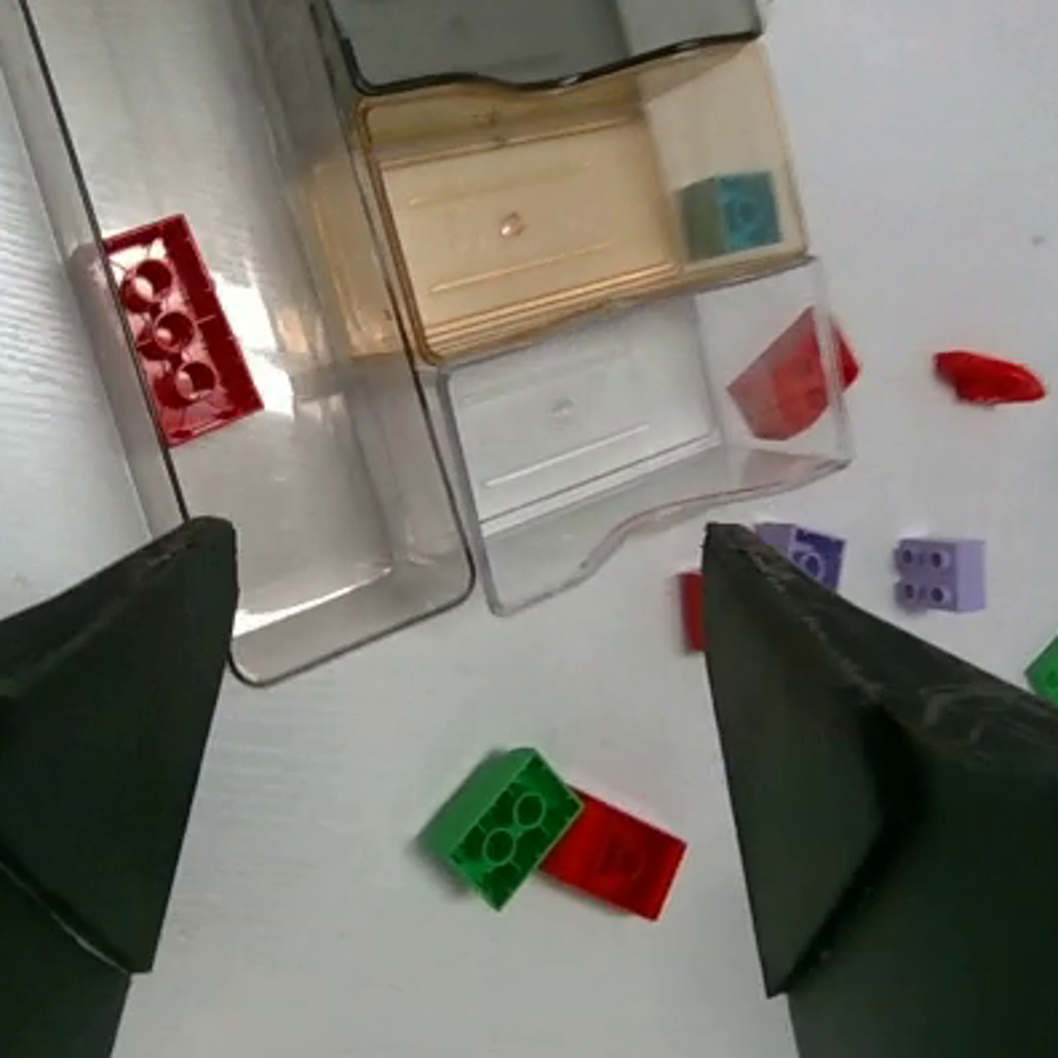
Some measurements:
Q1. Is the blocky green brick at pixel 511,810 more than 0.1 metres in width? Answer yes or no.
A1. No.

Q2. how wide would u say the tiny red brick at pixel 613,856 is
Reply in plain English.
A2. I'd estimate 0.033 metres.

Q3. Checking: how far is the blocky green brick at pixel 511,810 from the tiny red brick at pixel 613,856? Reply in plain English.
A3. About 0.050 metres, straight-line.

